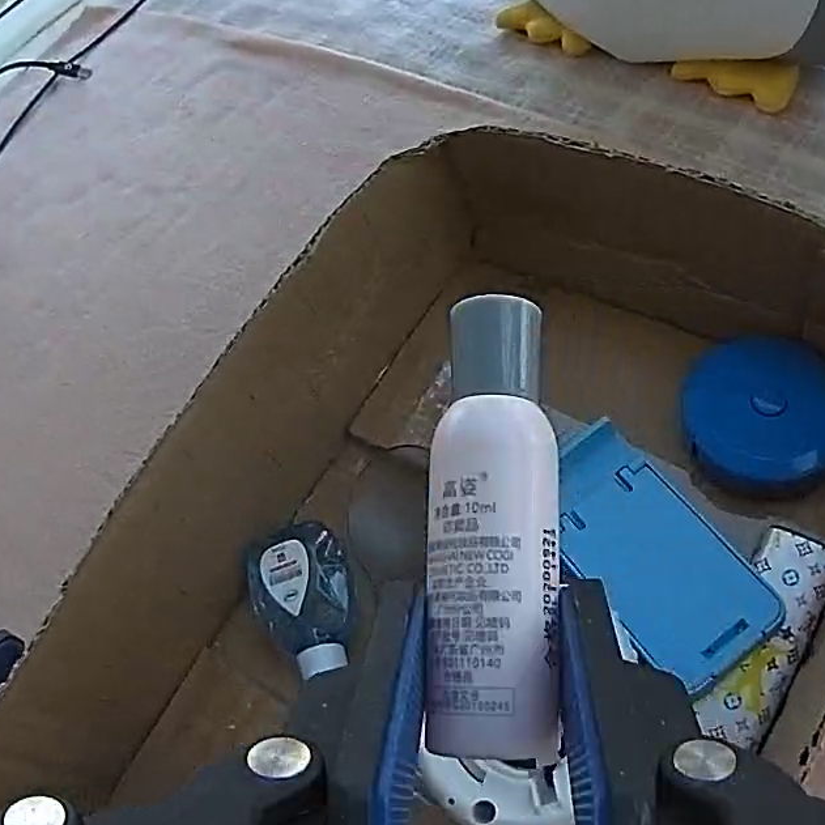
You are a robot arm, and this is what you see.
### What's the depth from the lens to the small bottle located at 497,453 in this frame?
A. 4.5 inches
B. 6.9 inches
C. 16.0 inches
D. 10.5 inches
A

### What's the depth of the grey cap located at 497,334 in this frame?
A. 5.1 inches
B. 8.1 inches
A

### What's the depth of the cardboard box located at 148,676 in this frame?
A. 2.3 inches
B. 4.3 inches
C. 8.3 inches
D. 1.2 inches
C

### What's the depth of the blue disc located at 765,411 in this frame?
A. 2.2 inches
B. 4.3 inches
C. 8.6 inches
C

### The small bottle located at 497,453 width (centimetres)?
1.8 centimetres

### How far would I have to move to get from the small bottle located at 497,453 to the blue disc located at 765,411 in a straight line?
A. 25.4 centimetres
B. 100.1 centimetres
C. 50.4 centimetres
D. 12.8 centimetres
D

